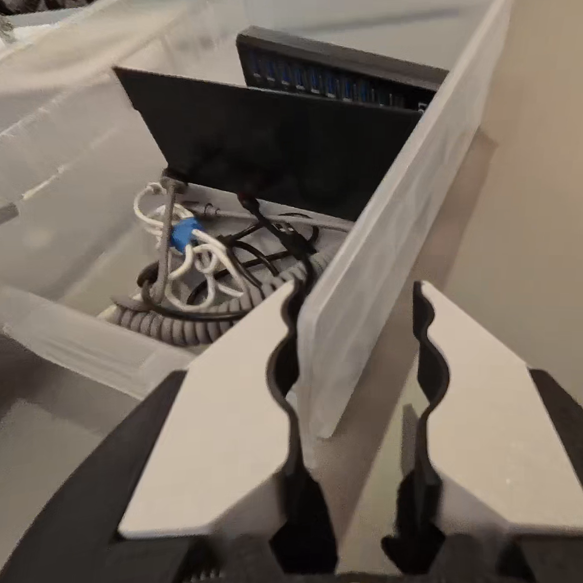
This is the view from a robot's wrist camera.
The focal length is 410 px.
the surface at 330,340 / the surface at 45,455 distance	152 mm
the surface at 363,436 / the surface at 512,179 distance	199 mm
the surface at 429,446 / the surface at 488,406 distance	17 mm
